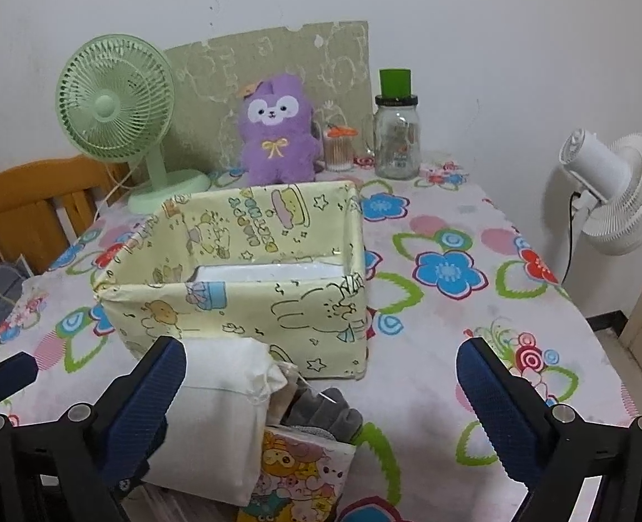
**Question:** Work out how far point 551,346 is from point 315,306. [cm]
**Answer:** About 21.4 centimetres.

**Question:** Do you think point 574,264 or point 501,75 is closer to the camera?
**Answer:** Point 501,75.

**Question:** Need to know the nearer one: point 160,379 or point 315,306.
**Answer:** Point 160,379.

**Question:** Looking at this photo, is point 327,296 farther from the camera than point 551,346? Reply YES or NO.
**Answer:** NO.

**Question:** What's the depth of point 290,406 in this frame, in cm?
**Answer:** About 20.3 centimetres.

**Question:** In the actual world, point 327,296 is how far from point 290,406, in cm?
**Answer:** About 7.6 centimetres.

